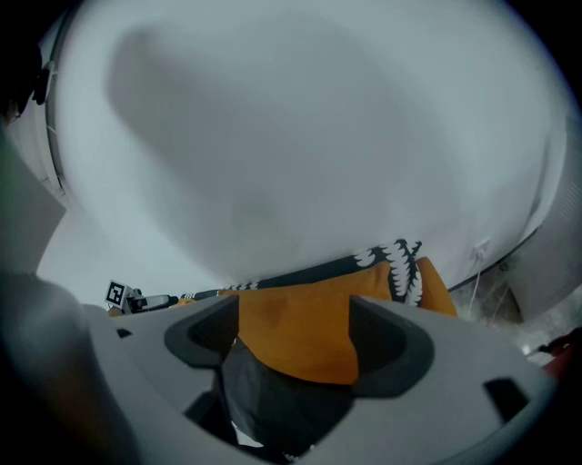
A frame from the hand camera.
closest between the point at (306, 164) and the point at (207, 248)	point at (306, 164)
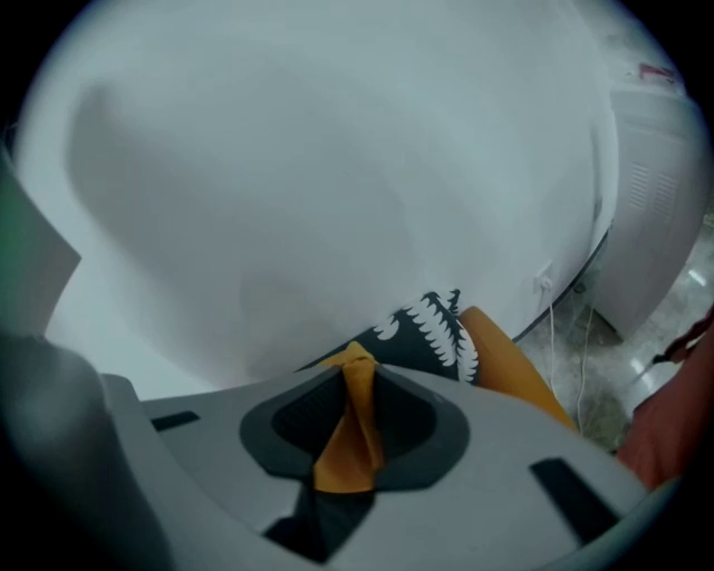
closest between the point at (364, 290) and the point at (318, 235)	point at (318, 235)
